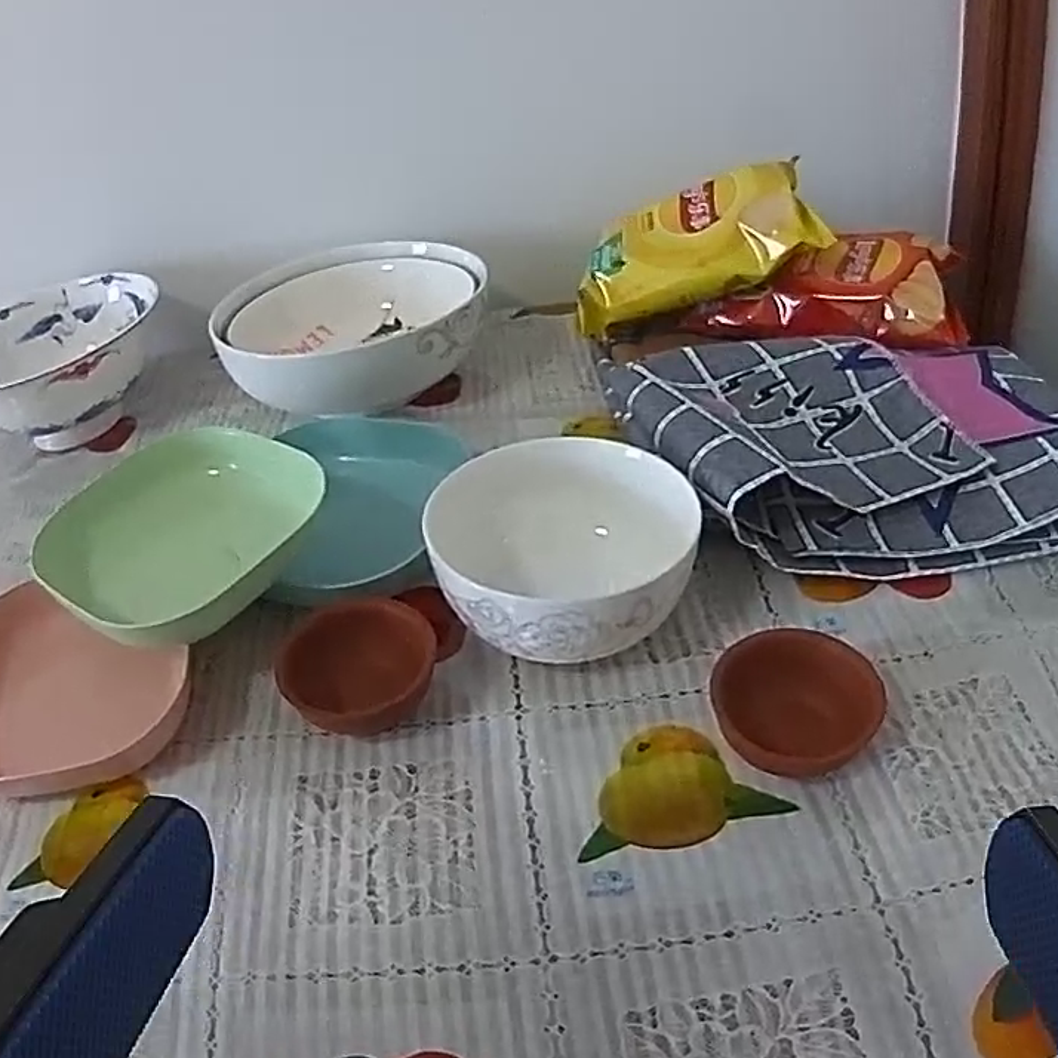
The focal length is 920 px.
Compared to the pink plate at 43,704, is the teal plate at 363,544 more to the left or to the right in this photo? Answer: right
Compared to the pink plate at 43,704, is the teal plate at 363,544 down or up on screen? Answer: up
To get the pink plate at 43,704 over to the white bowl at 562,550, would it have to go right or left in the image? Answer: right
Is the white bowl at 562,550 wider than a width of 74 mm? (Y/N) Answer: Y
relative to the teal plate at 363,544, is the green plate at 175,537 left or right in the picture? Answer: left
